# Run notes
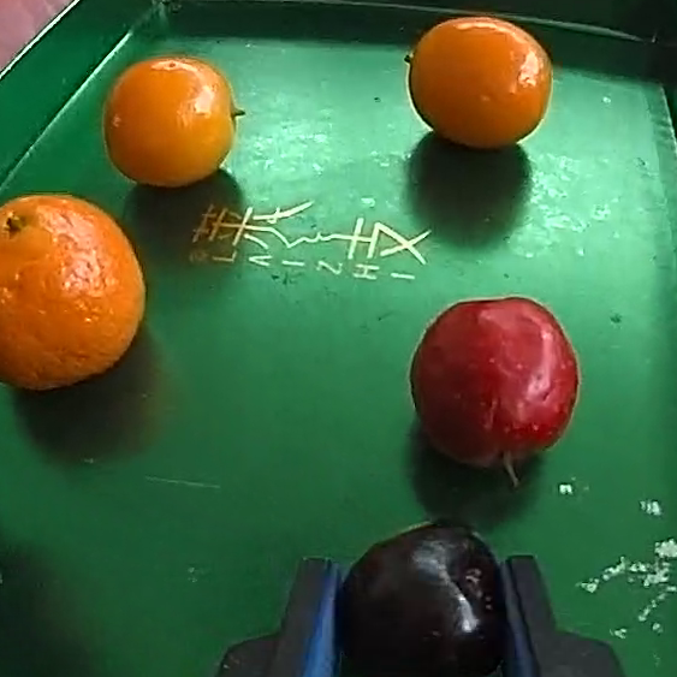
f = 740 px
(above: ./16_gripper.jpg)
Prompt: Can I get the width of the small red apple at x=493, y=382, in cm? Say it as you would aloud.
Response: three centimetres

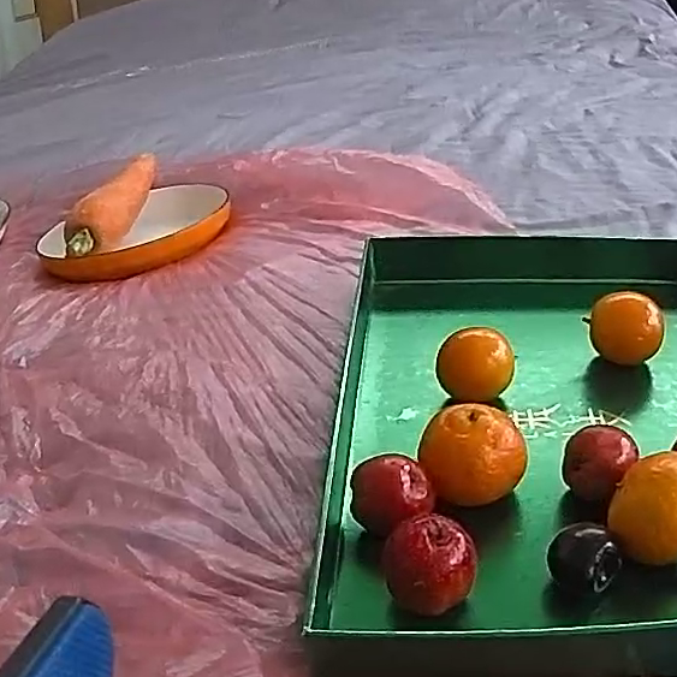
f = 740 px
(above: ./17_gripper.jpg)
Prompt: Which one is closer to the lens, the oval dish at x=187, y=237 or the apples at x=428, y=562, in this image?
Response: the apples

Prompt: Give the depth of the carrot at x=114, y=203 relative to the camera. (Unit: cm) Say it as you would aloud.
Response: fifty-seven centimetres

